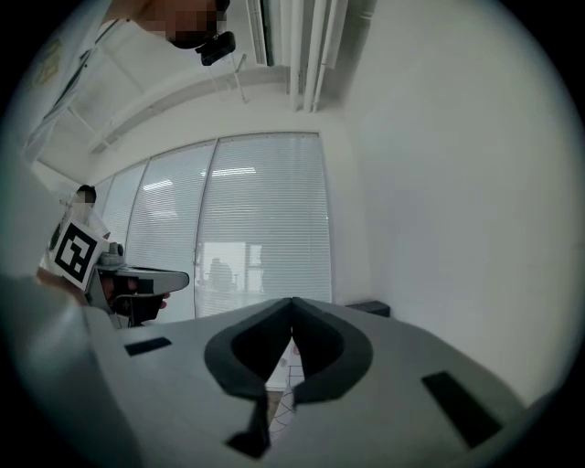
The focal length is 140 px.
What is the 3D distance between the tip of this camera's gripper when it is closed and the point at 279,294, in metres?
0.900

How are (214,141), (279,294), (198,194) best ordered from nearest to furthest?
(279,294), (198,194), (214,141)

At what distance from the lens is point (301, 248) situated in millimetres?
982

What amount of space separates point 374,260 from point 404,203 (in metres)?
0.451

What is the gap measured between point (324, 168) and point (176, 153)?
160.5cm

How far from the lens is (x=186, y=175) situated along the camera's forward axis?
108.4cm

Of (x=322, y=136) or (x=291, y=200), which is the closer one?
(x=291, y=200)

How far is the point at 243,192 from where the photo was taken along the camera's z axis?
1060 mm

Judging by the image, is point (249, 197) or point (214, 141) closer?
point (249, 197)

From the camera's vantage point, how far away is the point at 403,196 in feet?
1.944

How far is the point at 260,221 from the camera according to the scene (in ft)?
3.331

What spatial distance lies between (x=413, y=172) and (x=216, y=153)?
1549 mm

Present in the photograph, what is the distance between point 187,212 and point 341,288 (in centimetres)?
136.6

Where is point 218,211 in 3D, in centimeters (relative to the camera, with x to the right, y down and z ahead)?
(-59.1, -16.8, 102.5)

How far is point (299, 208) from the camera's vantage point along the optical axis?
40.81 inches

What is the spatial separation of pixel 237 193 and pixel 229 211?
16.3 cm

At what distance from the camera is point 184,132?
1.198 m

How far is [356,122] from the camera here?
0.952m

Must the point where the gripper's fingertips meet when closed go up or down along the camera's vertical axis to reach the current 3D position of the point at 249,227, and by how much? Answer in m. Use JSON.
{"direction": "up", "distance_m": 0.094}

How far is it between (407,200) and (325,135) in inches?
40.18

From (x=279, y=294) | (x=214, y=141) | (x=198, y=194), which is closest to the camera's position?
(x=279, y=294)

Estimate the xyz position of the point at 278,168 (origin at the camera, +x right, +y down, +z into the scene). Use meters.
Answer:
(-0.120, -0.542, 1.104)

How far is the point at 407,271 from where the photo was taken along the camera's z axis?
1.865 feet

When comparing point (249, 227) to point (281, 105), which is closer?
point (249, 227)

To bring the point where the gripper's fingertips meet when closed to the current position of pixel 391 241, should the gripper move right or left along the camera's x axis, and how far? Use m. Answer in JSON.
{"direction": "right", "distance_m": 0.582}

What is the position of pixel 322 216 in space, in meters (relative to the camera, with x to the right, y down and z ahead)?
(0.224, -0.124, 1.026)

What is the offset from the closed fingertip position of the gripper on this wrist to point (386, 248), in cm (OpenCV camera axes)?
(58.1, 4.3, 64.4)
